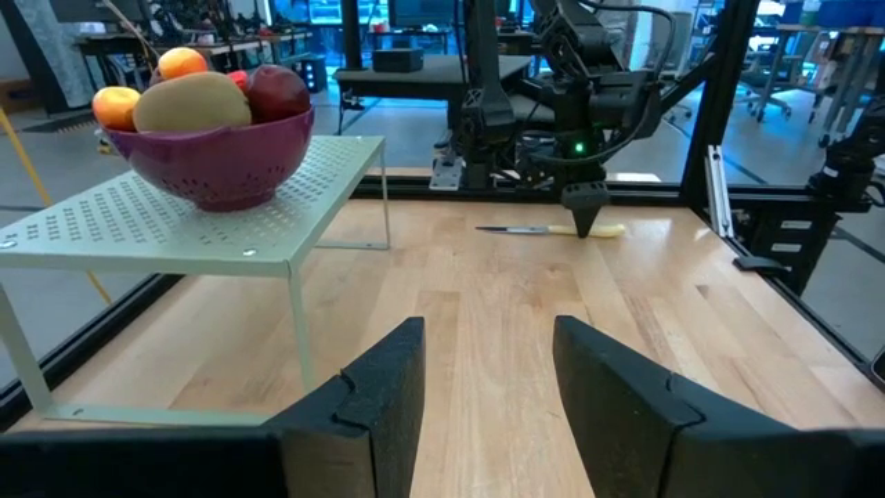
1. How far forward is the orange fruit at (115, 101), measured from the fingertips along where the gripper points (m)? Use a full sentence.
Depth-wise, along the approach, the orange fruit at (115, 101) lies in front of the fingers by 0.210 m.
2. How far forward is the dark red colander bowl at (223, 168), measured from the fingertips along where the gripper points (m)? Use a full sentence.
Depth-wise, along the approach, the dark red colander bowl at (223, 168) lies in front of the fingers by 0.206 m.
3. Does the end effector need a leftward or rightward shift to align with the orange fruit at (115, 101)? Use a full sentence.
For alignment with the orange fruit at (115, 101), the direction of travel is left.
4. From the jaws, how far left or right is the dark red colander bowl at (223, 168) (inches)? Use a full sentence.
The left/right displacement of the dark red colander bowl at (223, 168) relative to the tool tip is 6.4 in left.
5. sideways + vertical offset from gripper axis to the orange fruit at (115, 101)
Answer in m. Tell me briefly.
It's 0.228 m left and 0.050 m up.
